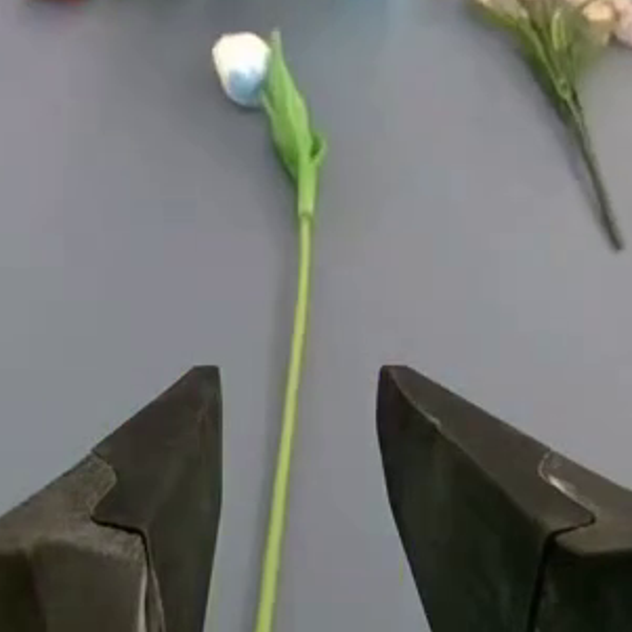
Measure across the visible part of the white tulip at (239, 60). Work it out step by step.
Physical size ≈ 3.9 cm
Opposite edges: (231, 100), (245, 32)
Size in pixels = √((245 − 231)² + (100 − 32)²) = 69 px
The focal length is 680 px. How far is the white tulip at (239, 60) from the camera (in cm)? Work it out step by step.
Depth = focal length × physical size ÷ size in pixels = 680 × 3.9 ÷ 69 = 38.4 cm
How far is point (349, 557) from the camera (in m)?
0.214
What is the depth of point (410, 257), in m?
0.316
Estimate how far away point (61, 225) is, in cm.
28.6
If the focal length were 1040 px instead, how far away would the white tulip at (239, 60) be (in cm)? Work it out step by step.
Depth = focal length × physical size ÷ size in pixels = 1040 × 3.9 ÷ 69 = 58.8 cm
